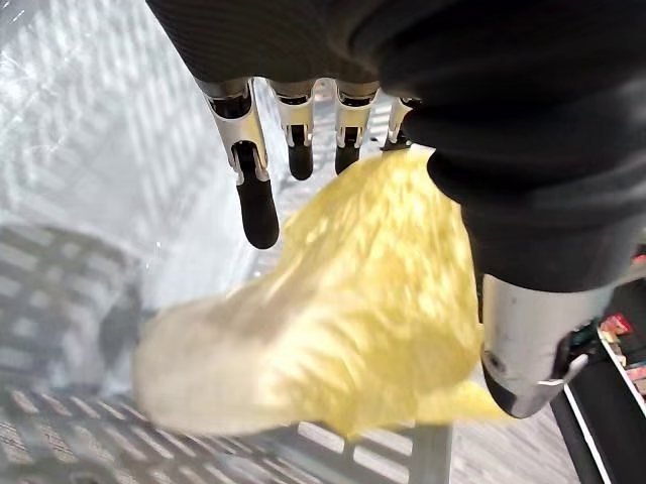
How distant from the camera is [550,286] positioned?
0.213 ft

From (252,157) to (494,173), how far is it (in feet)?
0.336

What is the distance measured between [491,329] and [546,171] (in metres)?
0.046

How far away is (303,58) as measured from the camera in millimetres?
75

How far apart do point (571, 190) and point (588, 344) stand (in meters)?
0.047

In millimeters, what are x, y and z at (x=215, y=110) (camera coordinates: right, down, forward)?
(-43, -52, 113)

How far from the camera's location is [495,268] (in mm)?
70

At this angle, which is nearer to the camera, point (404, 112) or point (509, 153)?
point (509, 153)

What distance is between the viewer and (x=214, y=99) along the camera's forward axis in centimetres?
10.7

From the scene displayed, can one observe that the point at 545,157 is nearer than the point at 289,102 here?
Yes

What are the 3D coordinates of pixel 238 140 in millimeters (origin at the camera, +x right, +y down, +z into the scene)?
(-38, -46, 125)

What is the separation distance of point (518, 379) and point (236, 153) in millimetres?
128

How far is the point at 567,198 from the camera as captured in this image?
5.3 cm

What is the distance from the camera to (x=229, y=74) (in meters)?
0.085

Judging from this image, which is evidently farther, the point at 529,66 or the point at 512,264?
the point at 512,264

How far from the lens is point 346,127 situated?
0.145m

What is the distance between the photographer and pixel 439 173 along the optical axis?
0.068m
